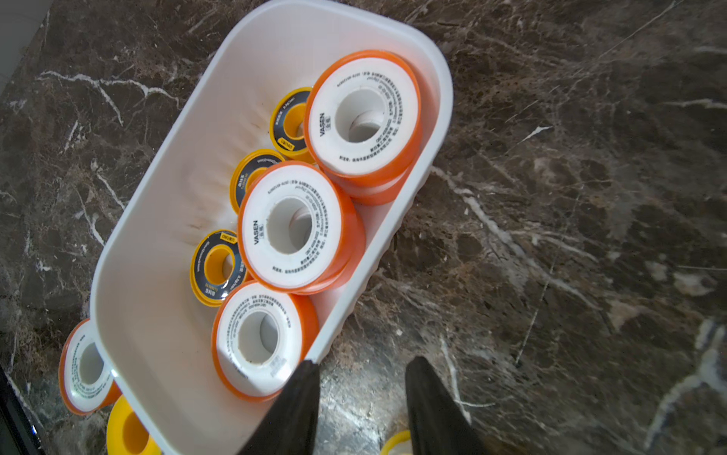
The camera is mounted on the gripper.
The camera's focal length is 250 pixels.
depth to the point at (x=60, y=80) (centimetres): 35
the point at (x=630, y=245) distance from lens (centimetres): 15
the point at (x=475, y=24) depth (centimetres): 19
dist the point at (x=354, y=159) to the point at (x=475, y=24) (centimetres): 15
